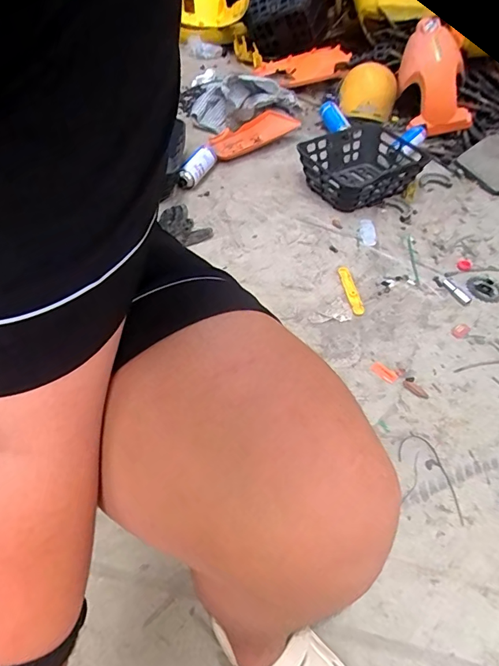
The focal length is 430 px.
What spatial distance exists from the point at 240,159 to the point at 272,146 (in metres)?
0.119

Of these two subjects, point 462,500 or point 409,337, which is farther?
point 409,337

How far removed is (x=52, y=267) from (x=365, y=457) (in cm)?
16.8

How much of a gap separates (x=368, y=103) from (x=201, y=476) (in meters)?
1.461

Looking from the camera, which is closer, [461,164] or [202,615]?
[202,615]

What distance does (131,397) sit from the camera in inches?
9.14

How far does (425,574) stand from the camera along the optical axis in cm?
65.0

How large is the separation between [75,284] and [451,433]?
2.575 ft

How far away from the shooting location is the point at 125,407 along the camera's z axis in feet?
0.766

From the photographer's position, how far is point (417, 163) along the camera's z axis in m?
1.101

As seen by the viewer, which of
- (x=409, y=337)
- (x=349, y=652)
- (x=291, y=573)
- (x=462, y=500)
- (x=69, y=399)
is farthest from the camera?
(x=409, y=337)

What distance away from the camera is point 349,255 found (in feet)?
3.491

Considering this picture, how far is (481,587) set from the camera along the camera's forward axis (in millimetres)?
642

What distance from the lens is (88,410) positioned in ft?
0.751

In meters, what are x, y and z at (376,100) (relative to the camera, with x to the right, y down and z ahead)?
(0.398, -0.725, 1.352)

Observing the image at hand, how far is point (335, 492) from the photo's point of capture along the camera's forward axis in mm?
191

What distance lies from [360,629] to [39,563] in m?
0.548

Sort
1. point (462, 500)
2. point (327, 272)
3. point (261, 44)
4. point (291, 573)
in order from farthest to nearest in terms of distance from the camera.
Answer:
point (261, 44) → point (327, 272) → point (462, 500) → point (291, 573)

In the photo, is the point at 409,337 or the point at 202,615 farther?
the point at 409,337

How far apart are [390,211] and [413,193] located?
11.2 cm

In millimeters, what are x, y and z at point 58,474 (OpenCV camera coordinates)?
(-98, 73, 221)

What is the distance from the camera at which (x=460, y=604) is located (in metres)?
0.627

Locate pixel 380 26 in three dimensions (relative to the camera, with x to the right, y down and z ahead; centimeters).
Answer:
(45.8, -106.6, 150.7)
